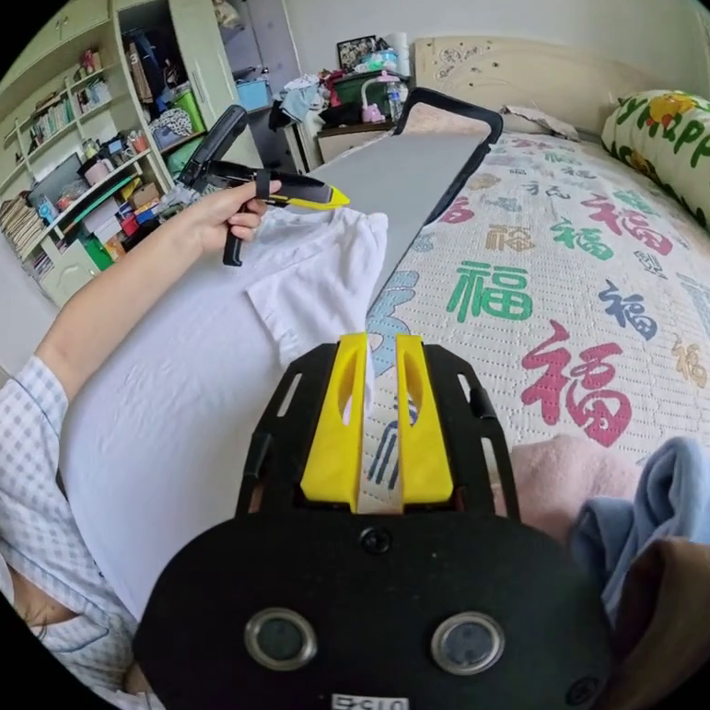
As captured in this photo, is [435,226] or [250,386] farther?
[435,226]

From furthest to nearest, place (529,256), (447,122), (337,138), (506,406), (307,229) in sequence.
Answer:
(337,138) > (447,122) > (307,229) > (529,256) > (506,406)

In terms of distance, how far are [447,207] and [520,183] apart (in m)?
0.268

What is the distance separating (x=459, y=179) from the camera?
0.520 meters

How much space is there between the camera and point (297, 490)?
64 millimetres

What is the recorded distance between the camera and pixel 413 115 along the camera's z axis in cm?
100.9

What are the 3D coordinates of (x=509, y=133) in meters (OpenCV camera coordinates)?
(0.799, -1.186, 0.915)

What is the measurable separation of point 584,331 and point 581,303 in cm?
4.7

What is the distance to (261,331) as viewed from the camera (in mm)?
319

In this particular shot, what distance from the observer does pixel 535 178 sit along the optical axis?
0.492 metres

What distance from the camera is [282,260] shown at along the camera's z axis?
0.417 m

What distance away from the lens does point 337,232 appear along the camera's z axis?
0.423 meters

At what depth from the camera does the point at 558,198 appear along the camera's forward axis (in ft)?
1.306

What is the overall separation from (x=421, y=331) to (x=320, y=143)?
1994 mm

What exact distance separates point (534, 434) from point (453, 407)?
167 millimetres

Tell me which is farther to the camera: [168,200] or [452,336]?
[168,200]

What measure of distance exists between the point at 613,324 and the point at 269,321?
1.412 feet

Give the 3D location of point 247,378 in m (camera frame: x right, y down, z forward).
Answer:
(-0.121, 0.027, 0.280)

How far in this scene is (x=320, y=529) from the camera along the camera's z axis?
4.9cm

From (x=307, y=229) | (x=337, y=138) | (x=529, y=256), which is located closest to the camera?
(x=529, y=256)

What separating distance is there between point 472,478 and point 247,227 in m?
0.365

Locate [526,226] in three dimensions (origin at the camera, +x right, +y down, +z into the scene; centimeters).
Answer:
(29.0, -22.1, 35.1)
